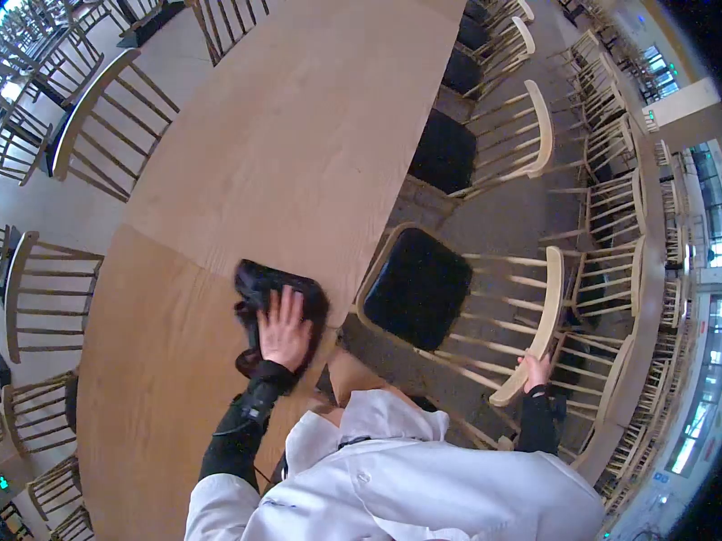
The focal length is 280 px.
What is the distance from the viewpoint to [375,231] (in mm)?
608

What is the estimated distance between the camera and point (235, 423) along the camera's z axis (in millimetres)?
339

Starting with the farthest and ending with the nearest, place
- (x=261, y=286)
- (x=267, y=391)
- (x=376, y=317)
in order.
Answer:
(x=376, y=317) > (x=261, y=286) > (x=267, y=391)

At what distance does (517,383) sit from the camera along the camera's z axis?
22.46 inches

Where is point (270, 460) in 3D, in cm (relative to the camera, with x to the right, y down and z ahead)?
(-20.0, 44.8, 51.3)

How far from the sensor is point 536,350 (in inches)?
23.58

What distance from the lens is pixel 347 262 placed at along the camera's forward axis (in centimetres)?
58.8

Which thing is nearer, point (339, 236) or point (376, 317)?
point (339, 236)

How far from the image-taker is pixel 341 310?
22.91 inches

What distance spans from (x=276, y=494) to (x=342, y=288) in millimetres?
420

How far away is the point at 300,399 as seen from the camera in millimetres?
563

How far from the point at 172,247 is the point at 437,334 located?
0.881 m

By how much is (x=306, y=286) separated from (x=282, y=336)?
11.4 centimetres

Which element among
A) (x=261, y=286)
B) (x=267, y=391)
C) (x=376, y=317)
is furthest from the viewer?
(x=376, y=317)

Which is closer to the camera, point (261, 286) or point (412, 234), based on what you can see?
point (261, 286)

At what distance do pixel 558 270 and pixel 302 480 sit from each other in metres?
0.742

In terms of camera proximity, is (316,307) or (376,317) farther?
(376,317)

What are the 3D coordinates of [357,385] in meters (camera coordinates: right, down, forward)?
(-0.005, 0.346, 0.788)

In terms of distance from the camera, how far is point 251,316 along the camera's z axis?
532 millimetres

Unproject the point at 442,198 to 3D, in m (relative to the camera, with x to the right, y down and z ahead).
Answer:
(0.317, -0.278, 1.020)

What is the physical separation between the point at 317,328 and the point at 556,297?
622mm

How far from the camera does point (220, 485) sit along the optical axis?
0.224 m

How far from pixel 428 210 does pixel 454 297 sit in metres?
0.334
